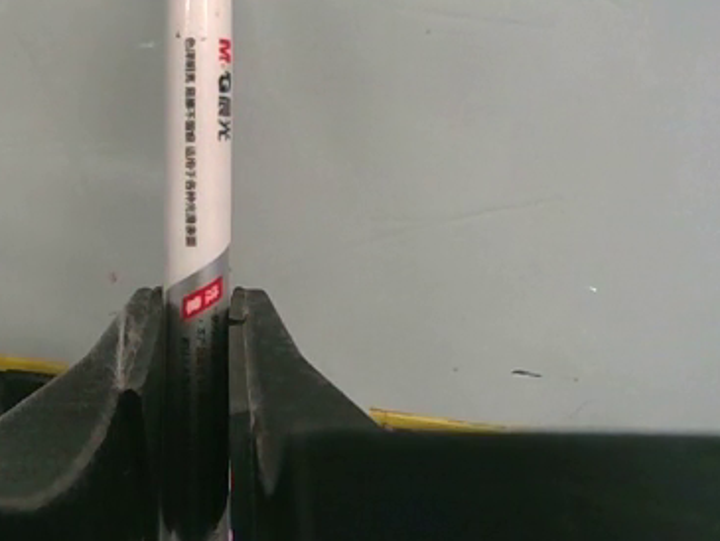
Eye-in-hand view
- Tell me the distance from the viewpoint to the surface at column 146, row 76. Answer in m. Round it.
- Depth: 0.16 meters.
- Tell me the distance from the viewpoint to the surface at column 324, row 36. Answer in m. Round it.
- Depth: 0.15 meters.
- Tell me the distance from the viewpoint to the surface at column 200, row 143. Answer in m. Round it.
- Depth: 0.12 meters.
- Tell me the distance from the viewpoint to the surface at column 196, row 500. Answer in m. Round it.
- Depth: 0.13 meters.
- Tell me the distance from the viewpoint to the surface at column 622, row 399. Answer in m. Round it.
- Depth: 0.23 meters.
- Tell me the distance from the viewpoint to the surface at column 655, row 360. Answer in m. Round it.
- Depth: 0.22 meters.
